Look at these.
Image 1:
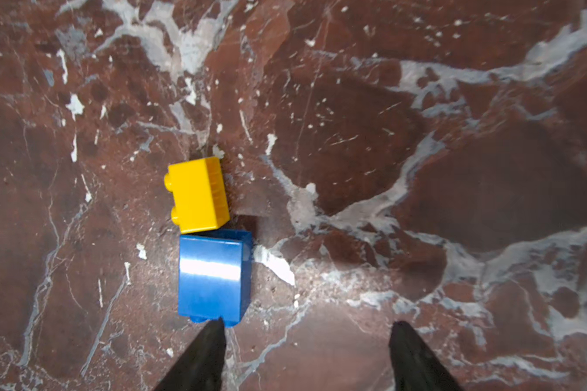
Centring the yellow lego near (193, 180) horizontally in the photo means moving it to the right.
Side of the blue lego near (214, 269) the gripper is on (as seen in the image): right
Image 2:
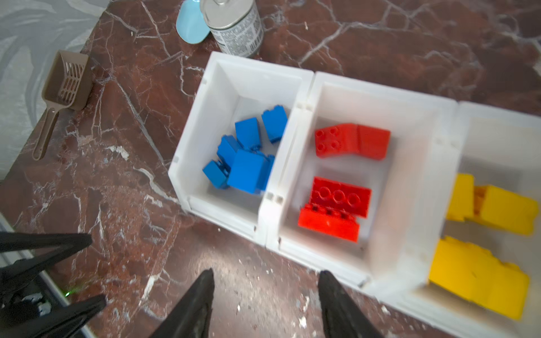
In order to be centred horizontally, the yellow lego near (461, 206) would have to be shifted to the left.
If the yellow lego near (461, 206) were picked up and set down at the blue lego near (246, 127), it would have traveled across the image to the left.
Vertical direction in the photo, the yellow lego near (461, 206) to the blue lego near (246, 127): up.
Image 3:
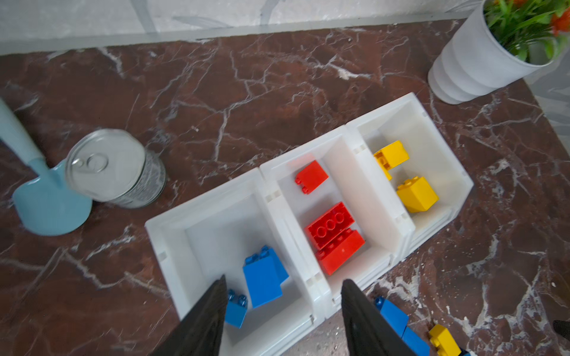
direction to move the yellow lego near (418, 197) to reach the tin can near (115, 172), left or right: left
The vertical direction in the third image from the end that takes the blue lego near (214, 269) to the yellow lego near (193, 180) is up.
